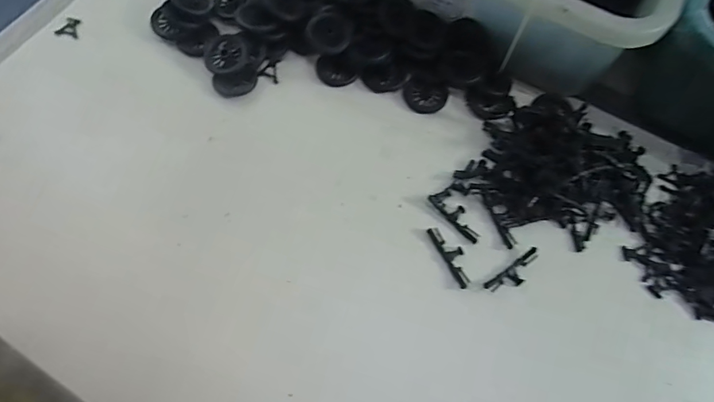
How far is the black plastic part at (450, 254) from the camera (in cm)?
33.6
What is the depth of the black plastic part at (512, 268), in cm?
33.0
